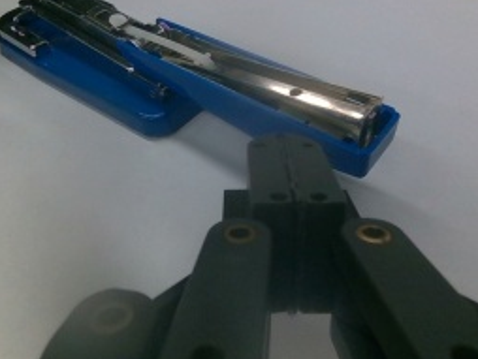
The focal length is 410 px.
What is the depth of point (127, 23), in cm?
18.1
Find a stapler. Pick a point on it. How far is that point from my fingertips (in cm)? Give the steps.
Where the fingertips would meet: pixel (276, 166), depth ≈ 11.2 cm
Stapler: pixel (151, 72), depth ≈ 16.7 cm
Ahead = object depth - fingertip depth = 16.7 - 11.2 = 5.5 cm
Right of the fingertips ≈ -4.7 cm
Down from the fingertips ≈ -3.5 cm
Straight-line distance = √(ahead² + right² + down²) = √(5.5² + (-4.7)² + (-3.5)²) = 8.0 cm
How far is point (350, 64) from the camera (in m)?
0.20
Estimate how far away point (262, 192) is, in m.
0.08
